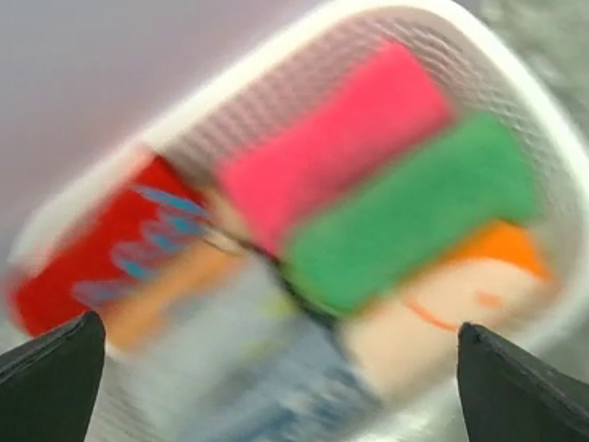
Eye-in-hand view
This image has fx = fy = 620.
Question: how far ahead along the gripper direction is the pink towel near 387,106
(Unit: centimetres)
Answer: Around 24.8 cm.

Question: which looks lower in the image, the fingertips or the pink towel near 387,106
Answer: The fingertips.

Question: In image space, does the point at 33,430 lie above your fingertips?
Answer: No.

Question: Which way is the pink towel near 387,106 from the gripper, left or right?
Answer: Right.

